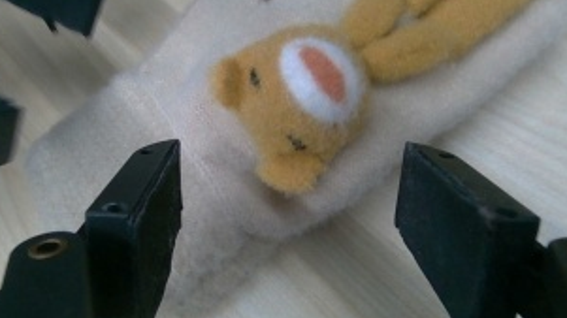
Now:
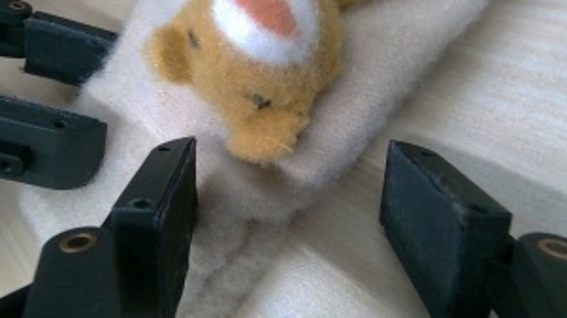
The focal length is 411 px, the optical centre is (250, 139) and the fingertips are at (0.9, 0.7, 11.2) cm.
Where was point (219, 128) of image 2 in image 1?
[252, 153]
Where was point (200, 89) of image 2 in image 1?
[246, 118]
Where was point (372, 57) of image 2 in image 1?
[383, 129]
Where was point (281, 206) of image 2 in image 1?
[283, 229]
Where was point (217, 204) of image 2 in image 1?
[227, 217]
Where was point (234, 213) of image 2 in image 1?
[241, 227]
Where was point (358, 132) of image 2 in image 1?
[360, 185]
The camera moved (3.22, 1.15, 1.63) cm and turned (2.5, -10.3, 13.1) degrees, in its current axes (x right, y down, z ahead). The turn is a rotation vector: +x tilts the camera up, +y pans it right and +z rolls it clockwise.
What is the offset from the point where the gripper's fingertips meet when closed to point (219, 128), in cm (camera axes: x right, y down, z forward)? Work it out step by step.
Match in image 1: (252, 153)
Lens distortion: small
Without the rotation = (252, 153) rotated by (-2.5, 10.3, -13.1) degrees = (332, 162)
Disparity in x = 332 - 219 = 113 px
Pixels from centre = 332 - 250 = 82 px
Depth = (focal length * move right - pixels from centre * move ahead) / disparity = (411 * 3.22 - 82 * 1.63) / 113 = (1323.42 - 133.66) / 113 = 1189.76 / 113 = 10.5 cm
Right of the camera = (x - centre x) * depth / focal length = (219 - 250) * 10.5 / 411 = -0.8 cm
Down from the camera = (y - centre y) * depth / focal length = (128 - 139) * 10.5 / 411 = -0.3 cm
Offset = (right, down, depth) - fingertips = (-0.8, -0.3, 10.5) - (0.9, 0.7, 11.2) = (-1.7, -1.0, -0.7) cm
Would the fingertips close on that exact spot? maybe
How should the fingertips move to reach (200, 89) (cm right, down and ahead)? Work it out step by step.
Match in image 1: (246, 118)
Lens distortion: small
Without the rotation = (246, 118) rotated by (-2.5, 10.3, -13.1) degrees = (317, 129)
Disparity in x = 317 - 200 = 117 px
Pixels from centre = 317 - 250 = 67 px
Depth = (focal length * move right - pixels from centre * move ahead) / disparity = (411 * 3.22 - 67 * 1.63) / 117 = (1323.42 - 109.21) / 117 = 1214.21 / 117 = 10.4 cm
Right of the camera = (x - centre x) * depth / focal length = (200 - 250) * 10.4 / 411 = -1.3 cm
Down from the camera = (y - centre y) * depth / focal length = (89 - 139) * 10.4 / 411 = -1.3 cm
Offset = (right, down, depth) - fingertips = (-1.3, -1.3, 10.4) - (0.9, 0.7, 11.2) = (-2.2, -2.0, -0.8) cm
Would the fingertips close on that exact spot? no
